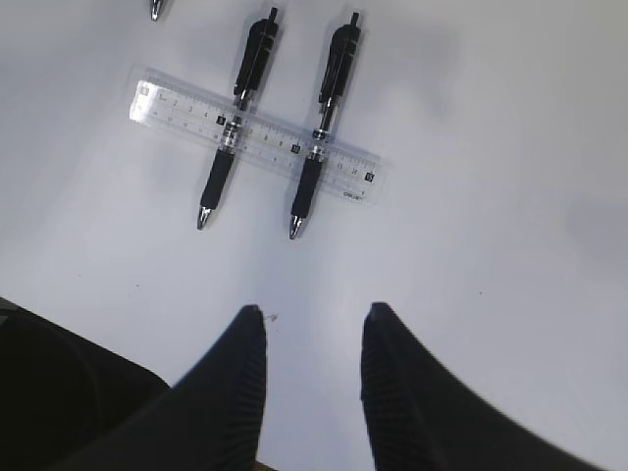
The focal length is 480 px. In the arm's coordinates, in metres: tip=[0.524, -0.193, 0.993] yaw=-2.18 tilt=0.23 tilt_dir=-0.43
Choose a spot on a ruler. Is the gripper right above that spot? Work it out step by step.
Ruler: pixel (169, 103)
Spot straight below the gripper: (317, 193)
Error right in the picture: about -0.095 m
Error up in the picture: about 0.058 m
Picture right, in the arm's axes = (cos(yaw), sin(yaw)) = (cos(-2.18), sin(-2.18)) = (-0.572, -0.820)
Picture up, in the arm's axes = (-sin(yaw), cos(yaw)) = (0.820, -0.572)
Move = error right * picture right + error up * picture up = -0.095 * (-0.572, -0.820) + 0.058 * (0.820, -0.572) = (0.102, 0.045) m
New position = tip + move = (0.524, -0.193) + (0.102, 0.045) = (0.626, -0.148) m
Distance to move = sqrt(0.102^2 + 0.045^2) = 0.111 m
Lined up (within 0.02 m)? 0.111 >= 0.02, so no
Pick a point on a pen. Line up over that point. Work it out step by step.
Pen: pixel (343, 46)
Spot straight below the gripper: (317, 193)
Error right in the picture: about 0.016 m
Error up in the picture: about 0.092 m
Picture right, in the arm's axes = (cos(yaw), sin(yaw)) = (cos(-2.18), sin(-2.18)) = (-0.572, -0.820)
Picture up, in the arm's axes = (-sin(yaw), cos(yaw)) = (0.820, -0.572)
Move = error right * picture right + error up * picture up = 0.016 * (-0.572, -0.820) + 0.092 * (0.820, -0.572) = (0.066, -0.066) m
New position = tip + move = (0.524, -0.193) + (0.066, -0.066) = (0.590, -0.259) m
Distance to move = sqrt(0.066^2 + (-0.066)^2) = 0.093 m
Lined up to begin with (within 0.02 m)? 0.093 >= 0.02, so no
